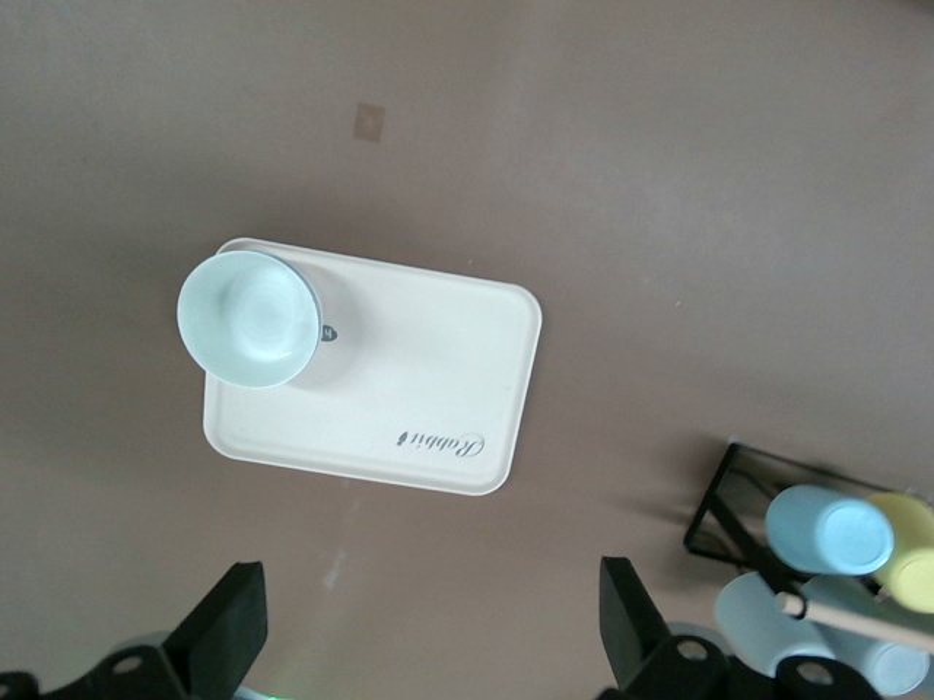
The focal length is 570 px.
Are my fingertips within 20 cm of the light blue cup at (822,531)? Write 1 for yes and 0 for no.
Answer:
0
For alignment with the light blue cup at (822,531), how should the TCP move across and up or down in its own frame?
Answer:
right 28.6 cm and down 10.0 cm
